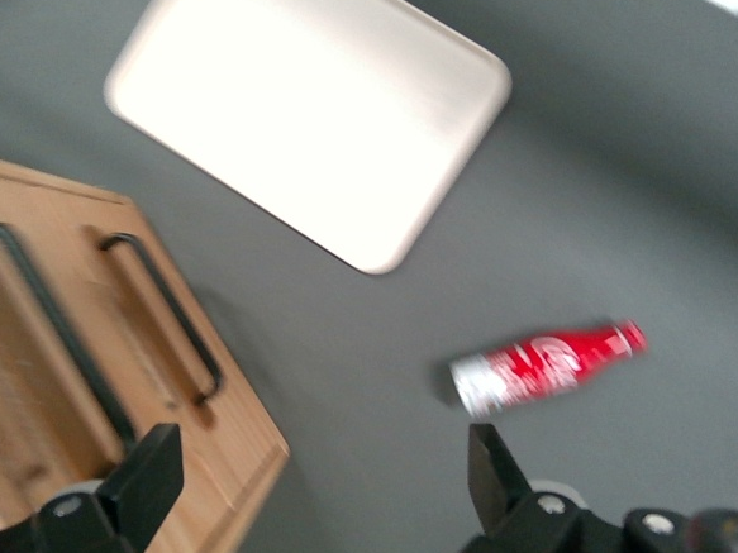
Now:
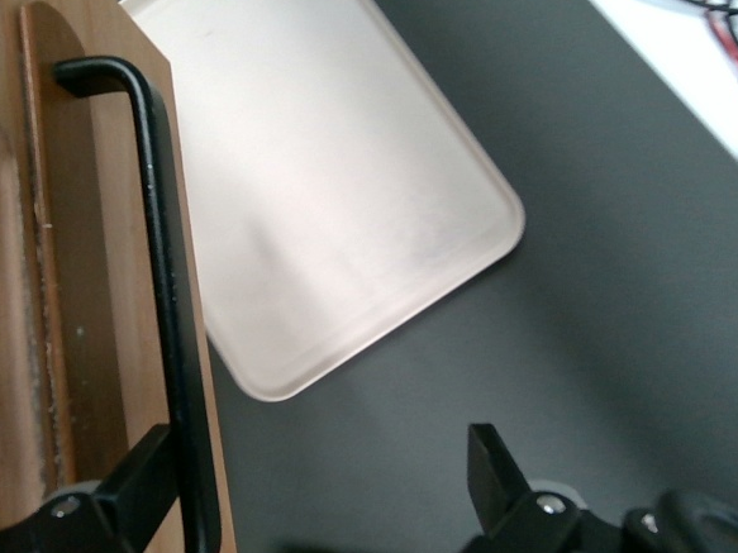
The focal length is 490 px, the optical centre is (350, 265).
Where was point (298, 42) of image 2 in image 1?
[290, 7]
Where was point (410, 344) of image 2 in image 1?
[463, 192]
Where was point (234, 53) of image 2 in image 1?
[245, 34]
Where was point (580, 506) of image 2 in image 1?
on the gripper
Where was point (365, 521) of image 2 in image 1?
[481, 327]
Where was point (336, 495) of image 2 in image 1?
[454, 318]
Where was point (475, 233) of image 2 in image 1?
[478, 95]
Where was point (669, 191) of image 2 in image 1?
[602, 10]
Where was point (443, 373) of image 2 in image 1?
[495, 203]
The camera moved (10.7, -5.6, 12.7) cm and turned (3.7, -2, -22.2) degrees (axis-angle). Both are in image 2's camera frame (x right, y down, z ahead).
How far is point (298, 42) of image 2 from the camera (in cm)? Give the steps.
Same point in image 1: (290, 7)
Lens distortion: small
With the camera's turn undone = (290, 7) rotated by (-3.7, 2, 22.2) degrees = (401, 45)
Disparity in x = 401 - 298 = 103 px
Pixels from centre = 401 - 350 = 51 px
Depth = (focal length * move right - pixels from centre * move ahead) / disparity = (490 * 10.7 - 51 * 12.7) / 103 = (5243 - 647.7) / 103 = 4595.3 / 103 = 44.6 cm
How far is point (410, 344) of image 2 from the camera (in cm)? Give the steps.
Same point in image 1: (463, 192)
Lens distortion: small
With the camera's turn undone = (463, 192) rotated by (-3.7, 2, 22.2) degrees = (494, 274)
Disparity in x = 494 - 410 = 84 px
Pixels from centre = 494 - 350 = 144 px
Depth = (focal length * move right - pixels from centre * move ahead) / disparity = (490 * 10.7 - 144 * 12.7) / 84 = (5243 - 1828.8) / 84 = 3414.2 / 84 = 40.6 cm
